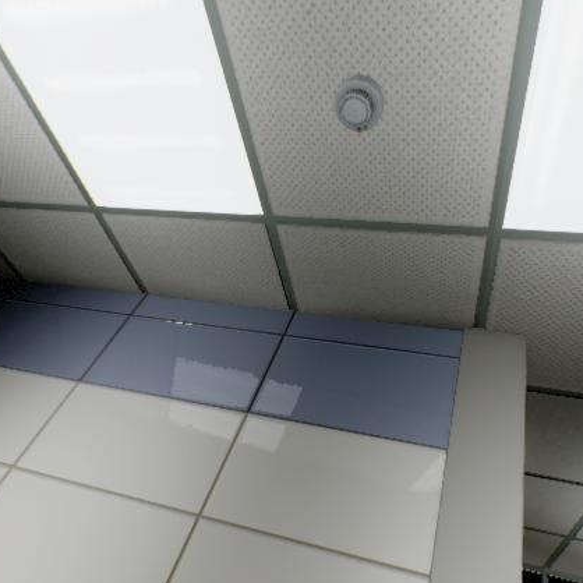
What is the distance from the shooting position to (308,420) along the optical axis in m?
2.00

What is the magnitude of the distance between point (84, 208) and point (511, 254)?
2.17 m

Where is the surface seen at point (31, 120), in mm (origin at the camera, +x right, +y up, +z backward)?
(-1160, 752, -2270)

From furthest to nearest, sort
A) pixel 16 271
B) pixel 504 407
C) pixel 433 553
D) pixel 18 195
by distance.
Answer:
1. pixel 16 271
2. pixel 18 195
3. pixel 504 407
4. pixel 433 553

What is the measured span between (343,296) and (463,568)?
4.44ft

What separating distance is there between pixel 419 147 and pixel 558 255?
723mm

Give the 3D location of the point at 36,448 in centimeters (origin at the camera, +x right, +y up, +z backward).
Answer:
(-121, -76, -220)

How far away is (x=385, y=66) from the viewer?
1.54m

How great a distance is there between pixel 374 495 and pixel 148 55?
6.17 ft

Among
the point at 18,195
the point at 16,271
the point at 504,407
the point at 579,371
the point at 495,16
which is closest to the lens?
the point at 495,16

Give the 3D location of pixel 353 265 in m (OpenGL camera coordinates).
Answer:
(0.31, 0.12, -2.16)

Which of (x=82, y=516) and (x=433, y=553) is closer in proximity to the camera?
(x=433, y=553)

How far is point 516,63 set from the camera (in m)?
1.40

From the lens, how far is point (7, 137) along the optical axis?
7.87ft

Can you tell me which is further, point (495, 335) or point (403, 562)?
point (495, 335)

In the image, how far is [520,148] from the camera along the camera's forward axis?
1536 mm

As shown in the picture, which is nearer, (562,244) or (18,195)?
(562,244)

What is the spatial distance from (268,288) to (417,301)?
815 mm

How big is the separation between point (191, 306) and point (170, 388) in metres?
0.61

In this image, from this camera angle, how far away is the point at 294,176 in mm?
1949

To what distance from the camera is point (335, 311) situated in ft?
7.97

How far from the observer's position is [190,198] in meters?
2.25

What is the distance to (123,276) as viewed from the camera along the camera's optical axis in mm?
2882
